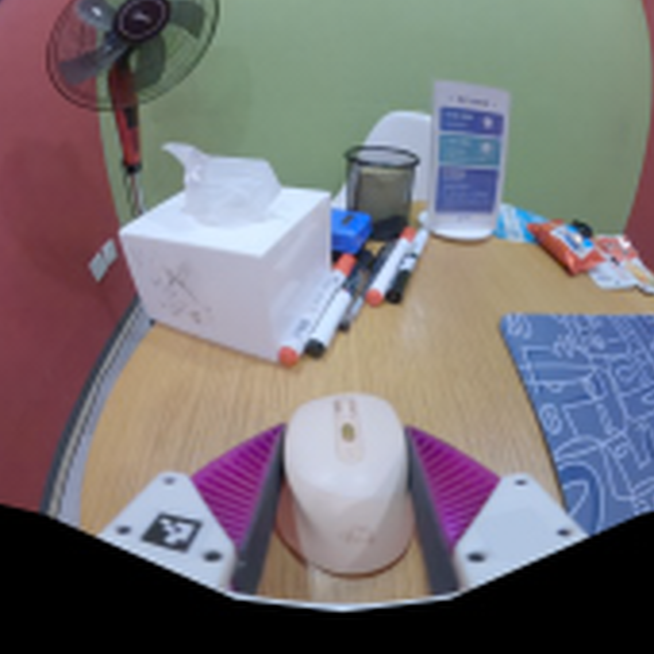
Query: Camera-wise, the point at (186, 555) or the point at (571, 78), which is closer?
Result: The point at (186, 555)
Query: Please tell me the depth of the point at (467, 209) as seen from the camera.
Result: About 0.378 m
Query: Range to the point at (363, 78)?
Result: About 0.860 m
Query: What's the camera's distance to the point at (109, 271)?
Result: About 1.148 m
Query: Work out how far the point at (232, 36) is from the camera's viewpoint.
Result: About 0.737 m
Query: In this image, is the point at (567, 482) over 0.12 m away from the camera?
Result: Yes
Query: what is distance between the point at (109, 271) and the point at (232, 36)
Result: About 0.999 m
